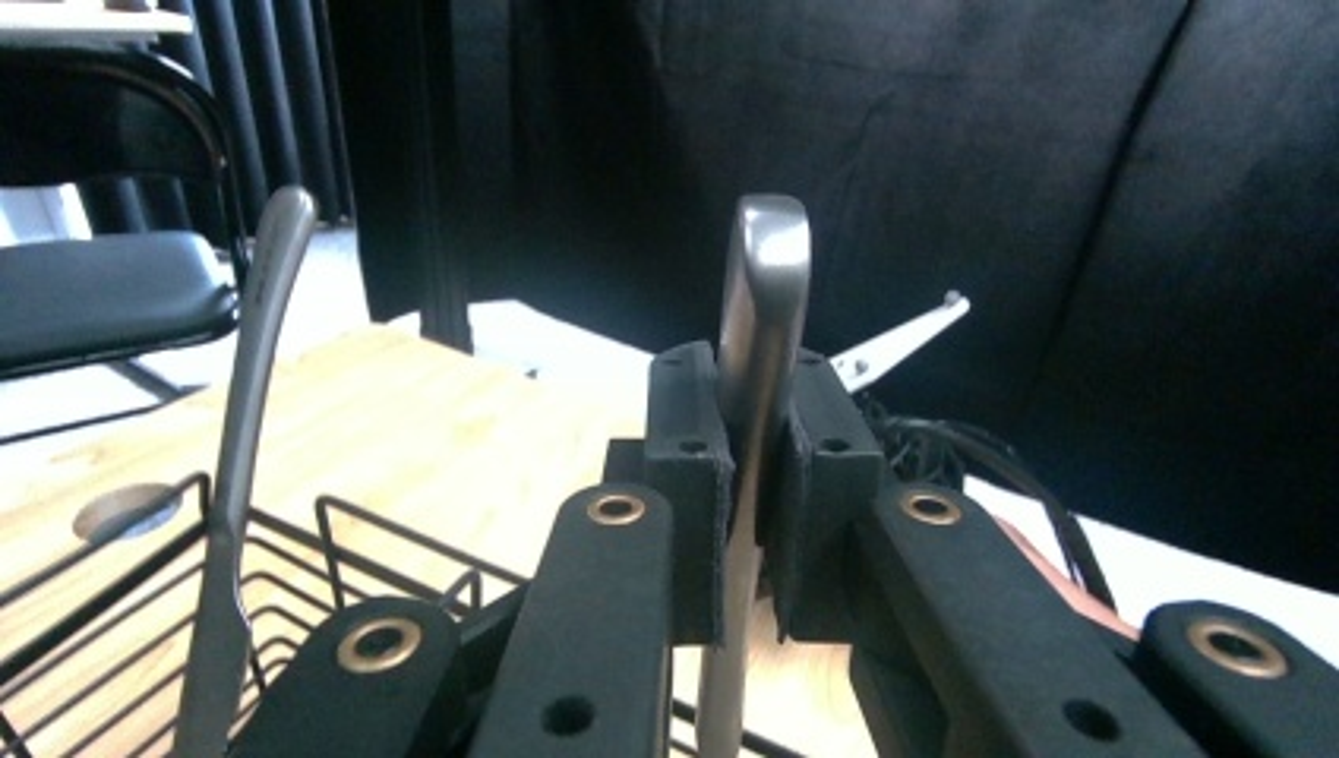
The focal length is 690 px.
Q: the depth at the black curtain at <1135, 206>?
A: 36.3 inches
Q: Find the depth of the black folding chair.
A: 29.3 inches
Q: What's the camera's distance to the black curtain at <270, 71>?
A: 78.6 inches
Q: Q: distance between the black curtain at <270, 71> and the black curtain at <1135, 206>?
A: 86.8 inches
